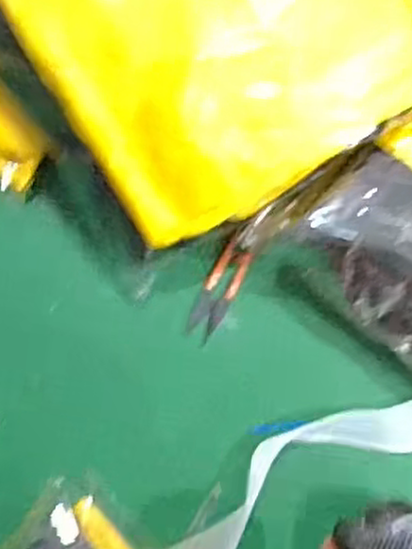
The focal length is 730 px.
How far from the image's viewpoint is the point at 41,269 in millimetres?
605

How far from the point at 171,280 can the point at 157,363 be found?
7.0cm

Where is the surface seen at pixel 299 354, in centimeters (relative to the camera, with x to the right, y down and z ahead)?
(8.0, 6.8, 61.0)

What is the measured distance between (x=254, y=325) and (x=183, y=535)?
0.18 meters

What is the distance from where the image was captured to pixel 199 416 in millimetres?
606

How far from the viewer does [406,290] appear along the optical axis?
1.831 ft

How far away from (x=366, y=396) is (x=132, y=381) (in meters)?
0.20

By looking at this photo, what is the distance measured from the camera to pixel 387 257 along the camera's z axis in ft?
1.81

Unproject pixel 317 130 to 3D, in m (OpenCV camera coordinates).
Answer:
(0.080, -0.102, 0.521)

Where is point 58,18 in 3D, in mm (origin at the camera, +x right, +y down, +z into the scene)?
(-91, -159, 465)

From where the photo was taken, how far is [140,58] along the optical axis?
1.560ft

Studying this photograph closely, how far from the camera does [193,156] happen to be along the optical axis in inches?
19.67

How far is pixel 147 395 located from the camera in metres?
0.60

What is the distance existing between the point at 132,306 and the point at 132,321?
0.49 inches

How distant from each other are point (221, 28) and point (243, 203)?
11.9 centimetres

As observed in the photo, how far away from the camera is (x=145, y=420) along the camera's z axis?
1.980 feet

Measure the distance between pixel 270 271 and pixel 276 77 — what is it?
169 mm

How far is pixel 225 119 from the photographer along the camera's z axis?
1.636 ft
